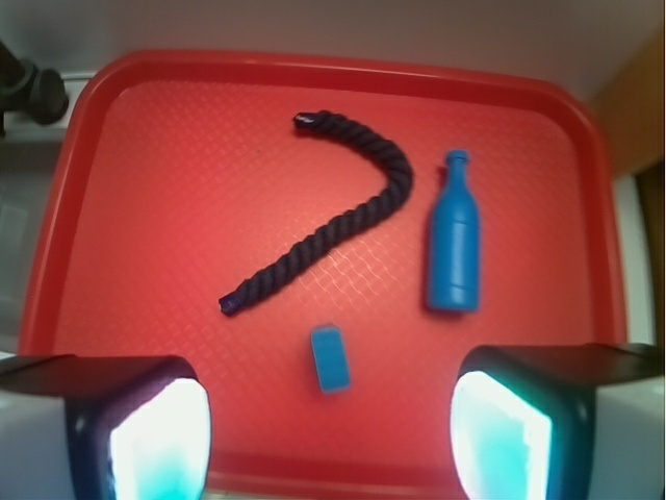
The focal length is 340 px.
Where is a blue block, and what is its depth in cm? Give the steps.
Pixel: (332, 359)
Edges: (324, 327), (337, 391)
Span in pixels = √((337 - 324)² + (391 - 327)²) = 65 px
Actual span ≈ 3.2 cm
Distance from the camera = focal length · actual span / span in pixels = 340 · 3.2 / 65 = 16.7 cm
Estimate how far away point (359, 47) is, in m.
0.26
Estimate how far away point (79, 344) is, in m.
0.23
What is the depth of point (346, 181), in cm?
25.3
